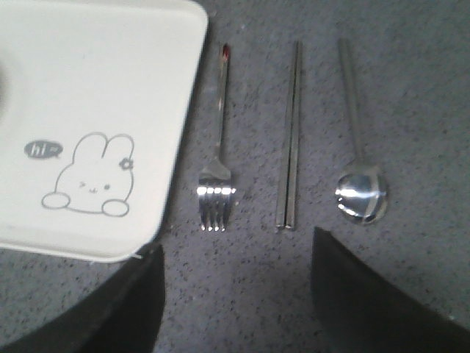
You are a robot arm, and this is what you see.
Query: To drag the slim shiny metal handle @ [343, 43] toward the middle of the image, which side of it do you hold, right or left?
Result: left
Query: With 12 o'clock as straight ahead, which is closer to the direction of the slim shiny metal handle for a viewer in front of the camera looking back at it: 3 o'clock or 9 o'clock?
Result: 9 o'clock
